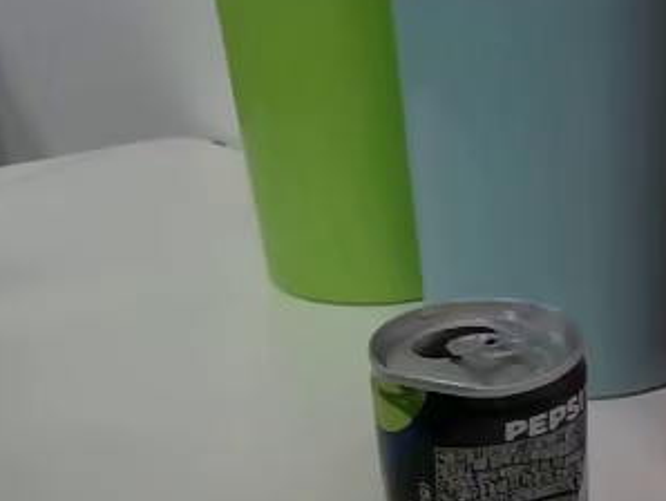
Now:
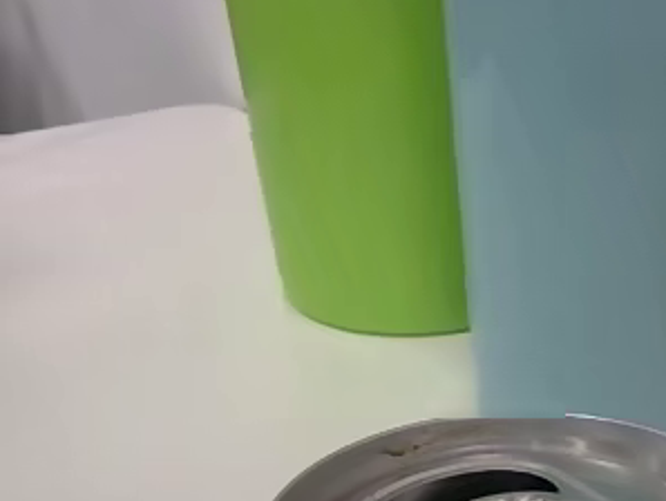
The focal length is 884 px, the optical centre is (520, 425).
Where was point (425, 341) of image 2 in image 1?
[384, 309]
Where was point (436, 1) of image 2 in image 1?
[388, 48]
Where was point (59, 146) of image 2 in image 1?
[52, 174]
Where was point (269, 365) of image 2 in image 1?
[262, 328]
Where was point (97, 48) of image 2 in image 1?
[70, 90]
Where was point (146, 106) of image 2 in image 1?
[119, 142]
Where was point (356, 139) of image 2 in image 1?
[329, 151]
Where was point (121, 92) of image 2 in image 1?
[94, 131]
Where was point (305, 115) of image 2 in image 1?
[289, 133]
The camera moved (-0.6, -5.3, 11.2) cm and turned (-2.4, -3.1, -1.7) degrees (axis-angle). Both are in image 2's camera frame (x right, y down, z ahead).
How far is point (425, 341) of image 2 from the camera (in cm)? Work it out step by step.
In image 1: (384, 309)
Lens distortion: small
With the camera's turn undone = (384, 309) rotated by (2.4, 3.1, 1.7) degrees = (436, 269)
Disparity in y = 269 − 341 = -72 px
Pixels from centre = 269 − 425 = -156 px
Depth = (focal length × move down − pixels from centre × move ahead) / disparity = (884 × (-5.3) − (-156) × 11.2) / (-72) = (-4685.2 − (-1747.2)) / (-72) = -2938 / (-72) = 40.8 cm
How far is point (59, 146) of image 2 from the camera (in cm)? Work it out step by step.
In image 1: (52, 174)
Lens distortion: too large to triangulate
Depth ≈ 73.6 cm
